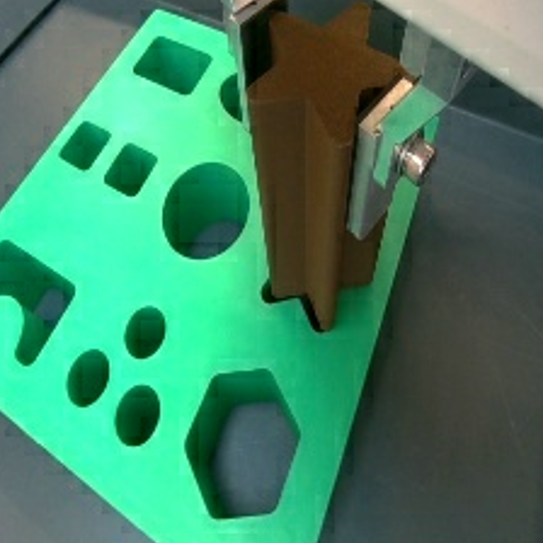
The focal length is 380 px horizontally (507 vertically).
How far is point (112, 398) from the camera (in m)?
0.184
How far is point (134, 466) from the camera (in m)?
0.172
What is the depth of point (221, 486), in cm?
20.9
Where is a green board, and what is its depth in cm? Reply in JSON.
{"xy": [161, 330], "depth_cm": 21.5}
